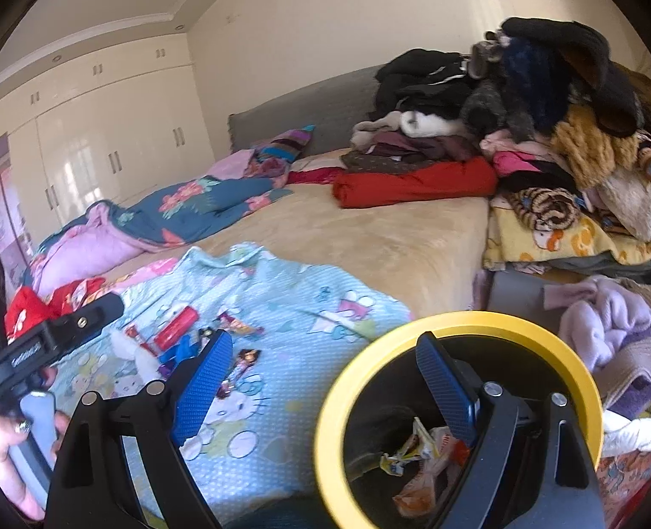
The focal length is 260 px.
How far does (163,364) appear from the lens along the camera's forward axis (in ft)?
0.857

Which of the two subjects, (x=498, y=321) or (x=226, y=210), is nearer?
(x=498, y=321)

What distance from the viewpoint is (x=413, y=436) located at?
0.324 metres

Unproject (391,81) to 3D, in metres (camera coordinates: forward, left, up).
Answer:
(0.868, -0.275, 0.762)

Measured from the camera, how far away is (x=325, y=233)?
66.9cm

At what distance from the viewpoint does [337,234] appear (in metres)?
0.646

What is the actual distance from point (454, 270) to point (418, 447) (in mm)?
347

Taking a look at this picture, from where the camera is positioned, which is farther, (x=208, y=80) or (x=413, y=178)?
(x=208, y=80)

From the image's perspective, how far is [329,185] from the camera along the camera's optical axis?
1.168 m

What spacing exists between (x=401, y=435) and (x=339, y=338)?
204 mm

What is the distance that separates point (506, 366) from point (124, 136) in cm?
321.0

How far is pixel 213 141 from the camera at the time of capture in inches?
105.94

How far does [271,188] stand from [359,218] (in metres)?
0.642

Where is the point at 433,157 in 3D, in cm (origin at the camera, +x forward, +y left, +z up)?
(76.7, -36.1, 35.6)

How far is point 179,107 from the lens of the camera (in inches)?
89.92

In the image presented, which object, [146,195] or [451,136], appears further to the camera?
[146,195]

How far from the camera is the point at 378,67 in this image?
1.222m
